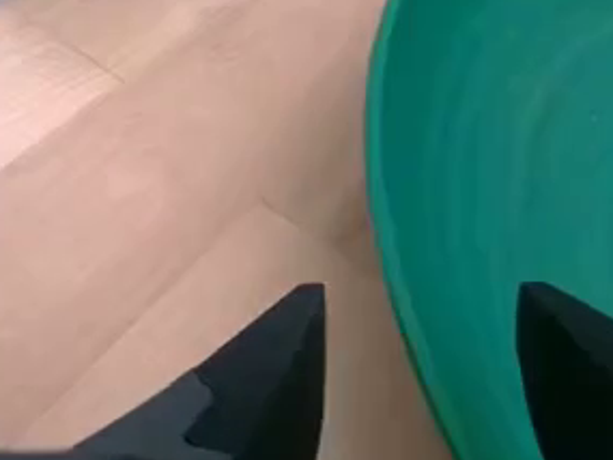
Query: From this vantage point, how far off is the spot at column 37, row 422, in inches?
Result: 5.2
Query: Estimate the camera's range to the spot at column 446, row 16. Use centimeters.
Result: 15.8
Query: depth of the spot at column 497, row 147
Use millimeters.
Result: 156
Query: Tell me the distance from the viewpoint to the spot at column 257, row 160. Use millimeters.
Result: 171
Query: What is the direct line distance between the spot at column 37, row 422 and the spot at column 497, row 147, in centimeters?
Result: 11.1
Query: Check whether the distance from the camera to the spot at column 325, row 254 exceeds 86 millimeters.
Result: Yes
